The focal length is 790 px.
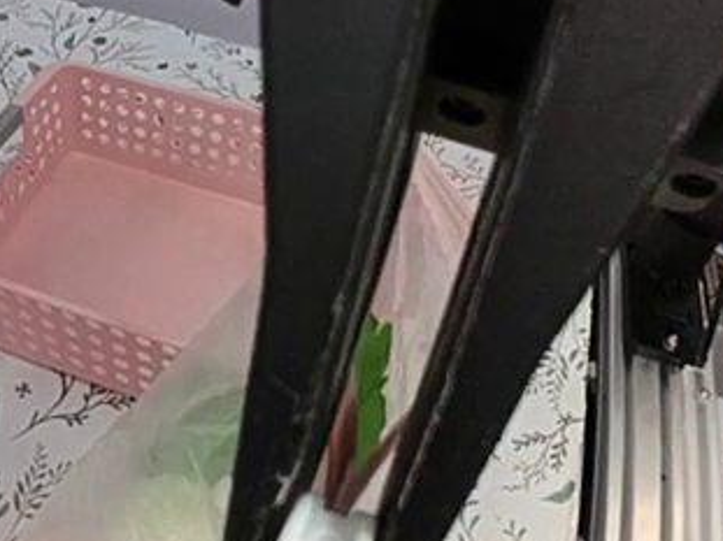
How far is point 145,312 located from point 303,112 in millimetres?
454

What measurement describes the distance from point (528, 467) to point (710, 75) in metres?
0.446

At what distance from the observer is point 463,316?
2.90 inches

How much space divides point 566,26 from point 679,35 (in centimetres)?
1.1

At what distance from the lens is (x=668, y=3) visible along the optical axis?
0.067 metres

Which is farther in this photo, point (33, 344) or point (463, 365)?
point (33, 344)

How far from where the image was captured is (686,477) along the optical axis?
1.639ft

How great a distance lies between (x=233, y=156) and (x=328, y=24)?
504 millimetres

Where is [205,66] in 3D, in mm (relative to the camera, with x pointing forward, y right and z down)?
(709, -143, -190)

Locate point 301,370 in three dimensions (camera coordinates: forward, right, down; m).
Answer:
(0.076, -0.006, 0.010)

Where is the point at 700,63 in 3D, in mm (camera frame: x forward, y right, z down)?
(68, 32, -19)

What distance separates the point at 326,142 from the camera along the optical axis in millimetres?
73

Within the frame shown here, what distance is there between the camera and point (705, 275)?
62.4cm

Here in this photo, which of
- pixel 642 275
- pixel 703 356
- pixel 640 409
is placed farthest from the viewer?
pixel 642 275

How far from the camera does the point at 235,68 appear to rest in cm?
71.4

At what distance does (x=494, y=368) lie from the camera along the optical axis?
74mm

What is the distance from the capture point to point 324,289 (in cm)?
7.5

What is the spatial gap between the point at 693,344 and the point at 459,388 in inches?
21.91

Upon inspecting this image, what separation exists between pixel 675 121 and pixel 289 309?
0.041 meters

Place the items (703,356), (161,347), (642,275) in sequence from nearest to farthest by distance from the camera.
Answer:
(161,347)
(703,356)
(642,275)

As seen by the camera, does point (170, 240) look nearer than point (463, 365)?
No

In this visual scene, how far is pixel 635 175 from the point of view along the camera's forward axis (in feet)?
0.231

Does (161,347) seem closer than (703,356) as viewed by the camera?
Yes
